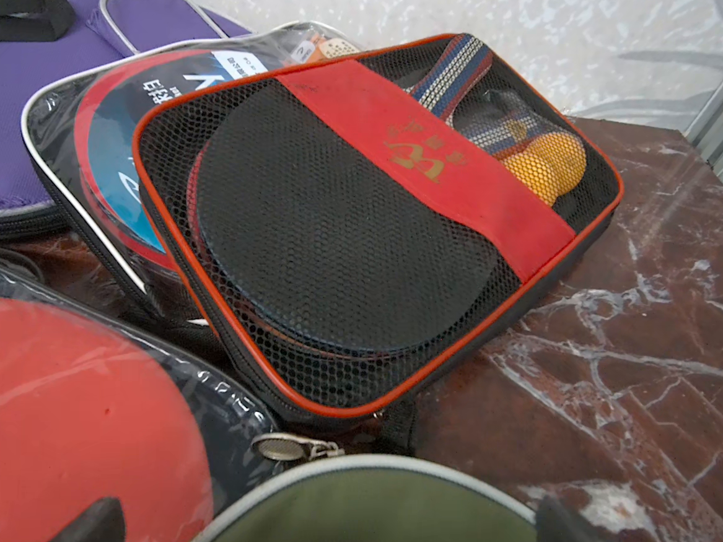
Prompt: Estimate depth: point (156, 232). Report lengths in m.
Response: 0.189

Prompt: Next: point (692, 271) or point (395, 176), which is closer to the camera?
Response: point (395, 176)

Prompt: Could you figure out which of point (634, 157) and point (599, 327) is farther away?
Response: point (634, 157)

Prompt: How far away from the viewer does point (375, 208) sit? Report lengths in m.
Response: 0.206

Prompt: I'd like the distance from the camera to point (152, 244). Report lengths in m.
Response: 0.193

